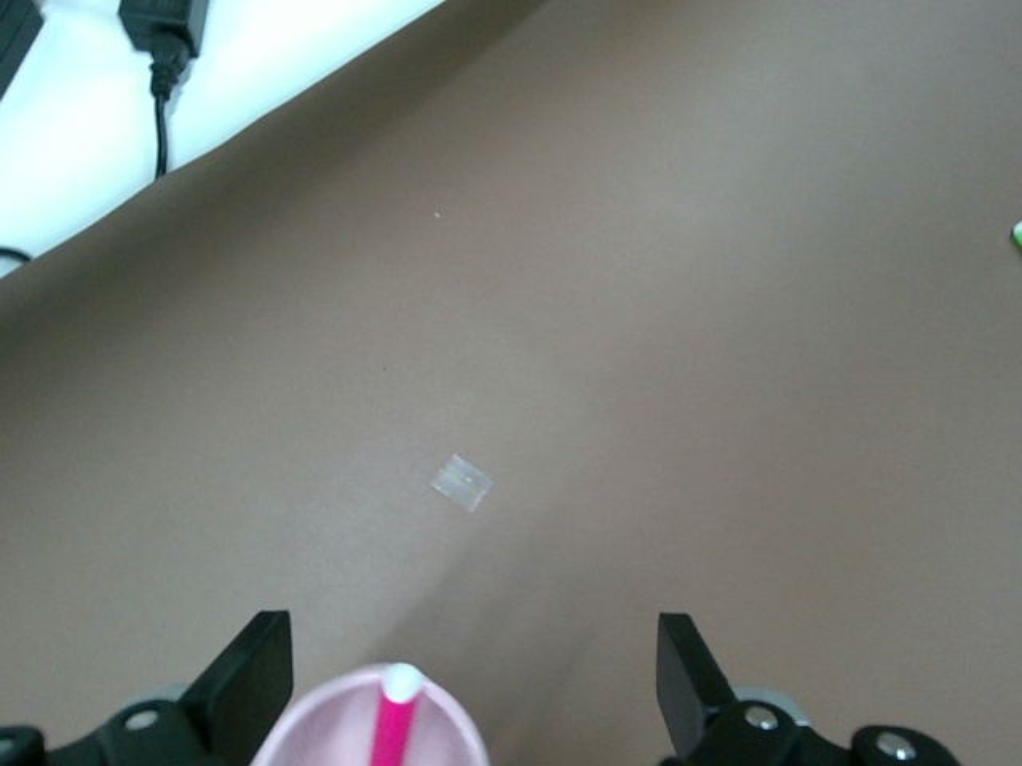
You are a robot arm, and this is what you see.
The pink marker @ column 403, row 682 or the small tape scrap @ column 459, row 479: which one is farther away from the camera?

The small tape scrap.

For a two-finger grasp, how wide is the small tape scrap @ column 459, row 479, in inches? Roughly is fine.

1 in.

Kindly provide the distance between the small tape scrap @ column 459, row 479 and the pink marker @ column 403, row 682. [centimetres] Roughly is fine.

15 cm.

